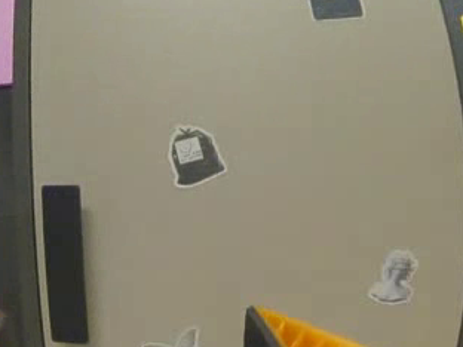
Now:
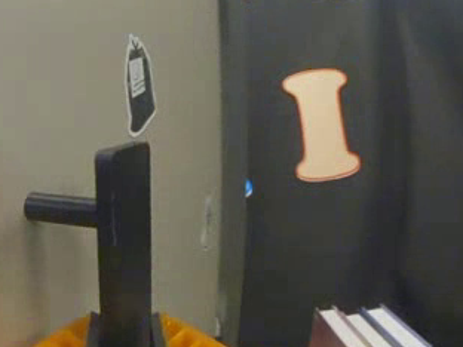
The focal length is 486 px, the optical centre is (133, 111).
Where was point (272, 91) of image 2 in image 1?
hidden
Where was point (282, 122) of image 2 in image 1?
hidden
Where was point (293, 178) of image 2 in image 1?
hidden
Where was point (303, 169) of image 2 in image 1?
hidden
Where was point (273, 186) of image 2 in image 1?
hidden
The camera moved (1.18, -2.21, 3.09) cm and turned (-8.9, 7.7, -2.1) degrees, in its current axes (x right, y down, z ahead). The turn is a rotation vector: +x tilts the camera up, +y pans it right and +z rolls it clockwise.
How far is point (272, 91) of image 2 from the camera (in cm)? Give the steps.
Same point in image 1: hidden, so can't triangulate
Depth by eye ~ 118.5 cm
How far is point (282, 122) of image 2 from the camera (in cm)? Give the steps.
Same point in image 1: hidden, so can't triangulate
Depth by eye ~ 117.0 cm
